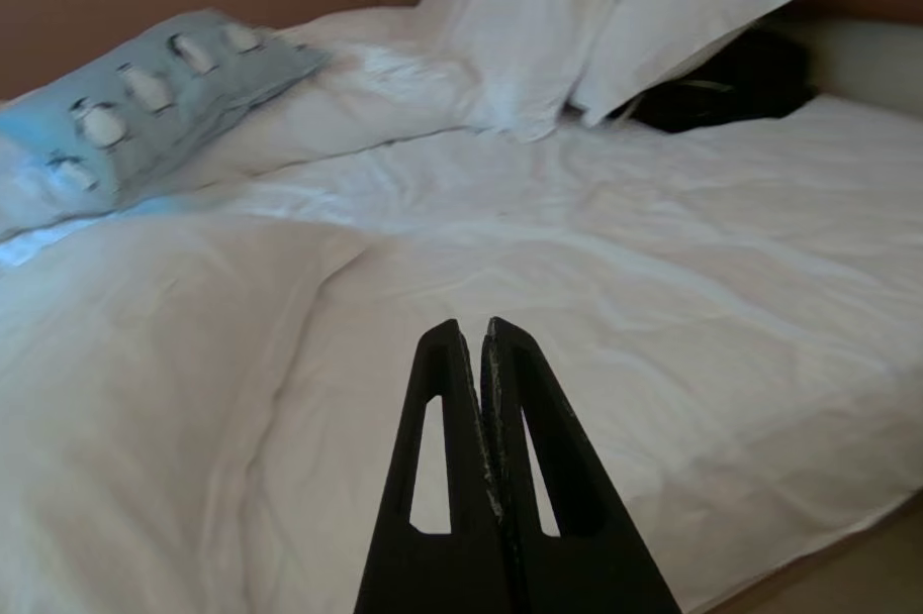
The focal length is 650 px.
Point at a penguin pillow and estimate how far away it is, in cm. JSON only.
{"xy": [117, 122], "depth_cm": 116.4}
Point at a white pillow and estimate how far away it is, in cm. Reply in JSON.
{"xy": [665, 33], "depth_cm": 120.4}
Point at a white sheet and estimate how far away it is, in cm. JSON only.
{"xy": [787, 284], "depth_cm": 81.6}
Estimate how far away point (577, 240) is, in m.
0.969
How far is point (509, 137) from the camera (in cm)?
134.7
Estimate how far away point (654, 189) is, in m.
1.081
